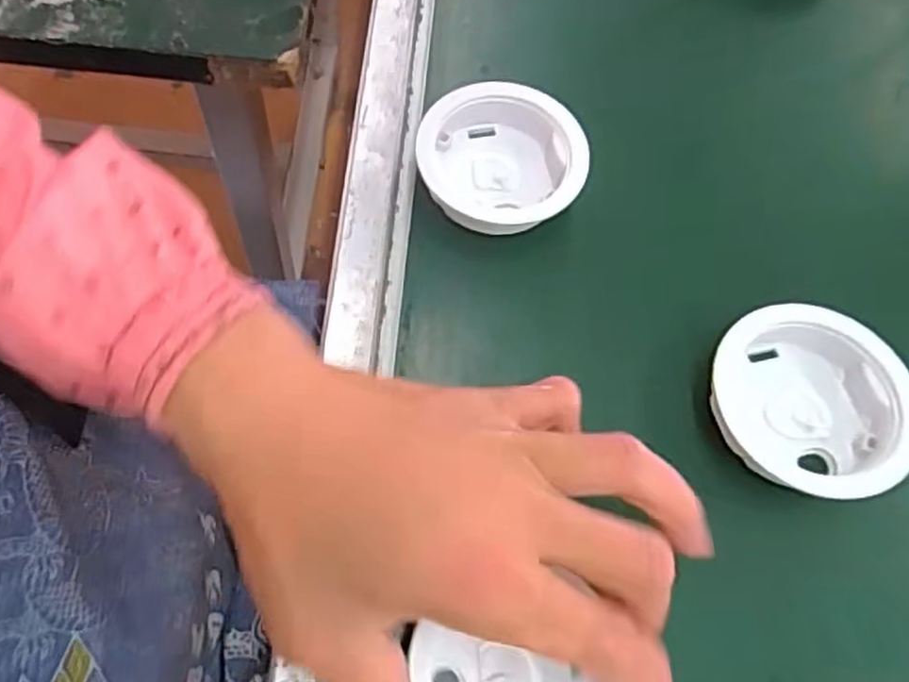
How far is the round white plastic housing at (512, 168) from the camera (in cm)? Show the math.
Endpoints: (414, 157), (589, 157)
Actual size ≈ 7.9 cm
Size in the image = 589 − 414 = 175 px
Focal length ≈ 740 px
Distance = focal length × actual size / size in the image = 740 × 7.9 / 175 = 33.4 cm
